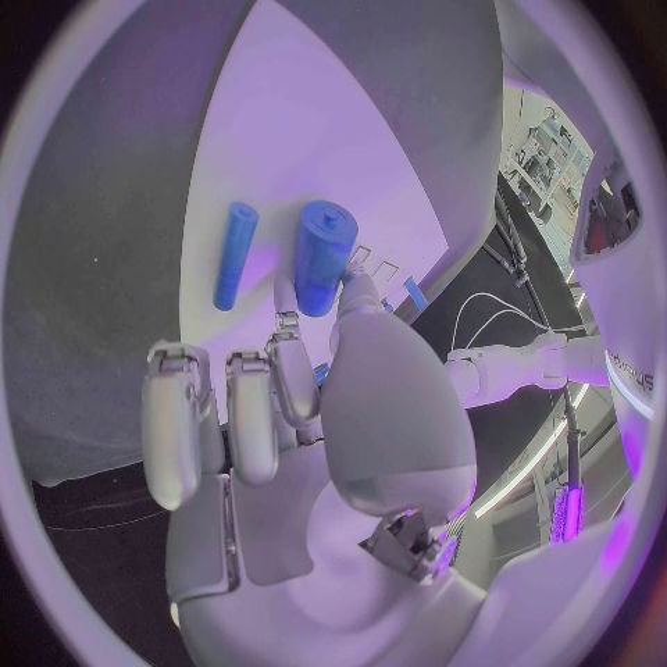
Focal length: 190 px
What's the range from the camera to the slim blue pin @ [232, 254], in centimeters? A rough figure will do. Estimated at 8 cm.
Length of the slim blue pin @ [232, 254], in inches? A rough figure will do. About 2 in.
